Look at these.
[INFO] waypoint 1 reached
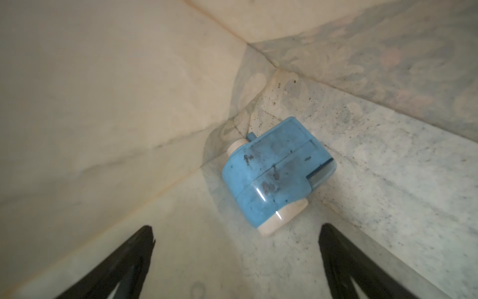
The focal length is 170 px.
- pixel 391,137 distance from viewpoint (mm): 146
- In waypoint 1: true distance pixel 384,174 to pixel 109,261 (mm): 206
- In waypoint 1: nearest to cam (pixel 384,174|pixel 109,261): pixel 109,261
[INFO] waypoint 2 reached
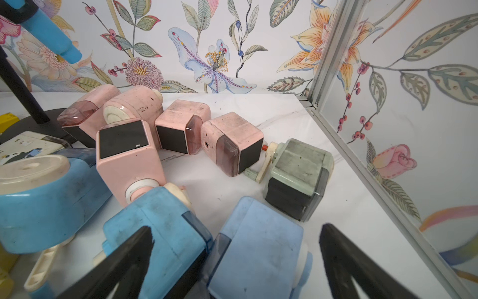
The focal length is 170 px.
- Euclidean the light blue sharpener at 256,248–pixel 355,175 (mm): 218
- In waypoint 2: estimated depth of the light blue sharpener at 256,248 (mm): 128
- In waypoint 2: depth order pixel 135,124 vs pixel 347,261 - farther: pixel 135,124
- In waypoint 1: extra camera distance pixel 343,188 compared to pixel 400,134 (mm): 26
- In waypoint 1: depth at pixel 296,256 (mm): 152
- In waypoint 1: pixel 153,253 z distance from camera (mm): 147
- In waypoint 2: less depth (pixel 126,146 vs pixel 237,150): pixel 126,146
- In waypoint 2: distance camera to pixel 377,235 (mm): 194
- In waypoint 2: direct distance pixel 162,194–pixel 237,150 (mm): 98
